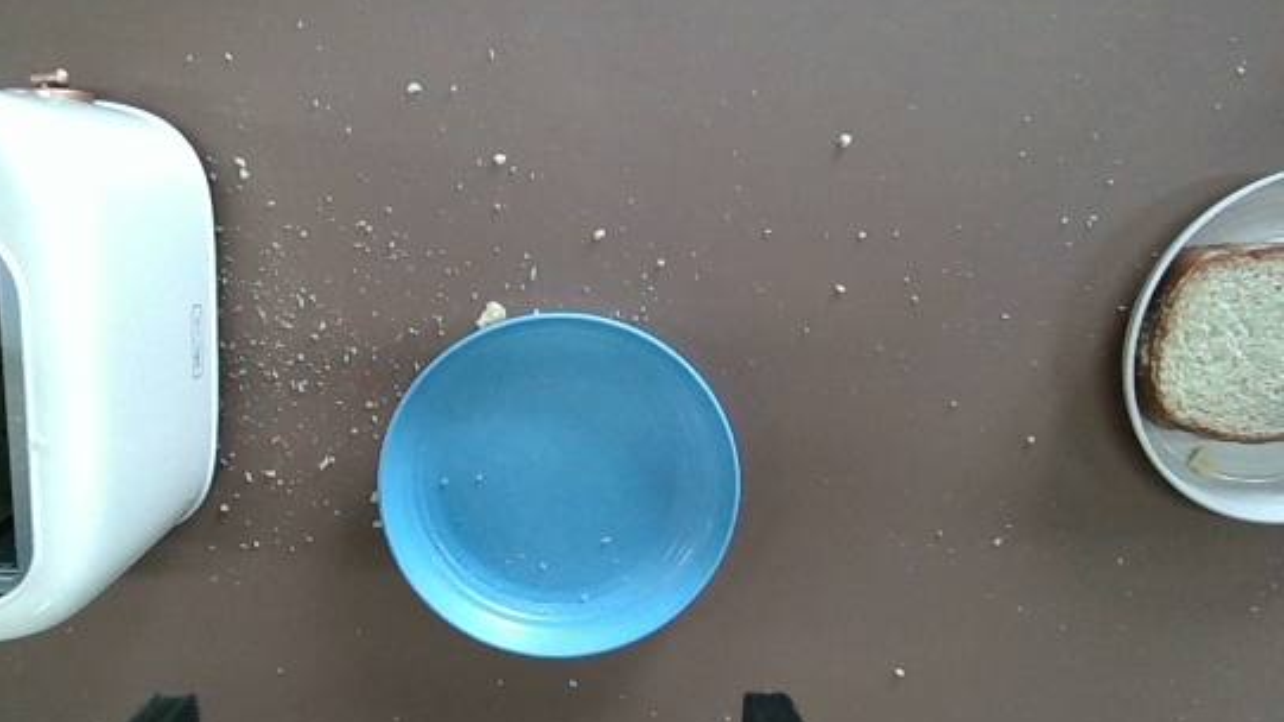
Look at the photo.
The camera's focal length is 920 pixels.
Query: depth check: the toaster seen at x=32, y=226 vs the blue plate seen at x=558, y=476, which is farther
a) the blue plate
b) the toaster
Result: a)
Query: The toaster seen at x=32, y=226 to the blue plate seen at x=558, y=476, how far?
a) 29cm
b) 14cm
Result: a)
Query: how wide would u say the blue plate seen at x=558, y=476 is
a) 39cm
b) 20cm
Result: b)
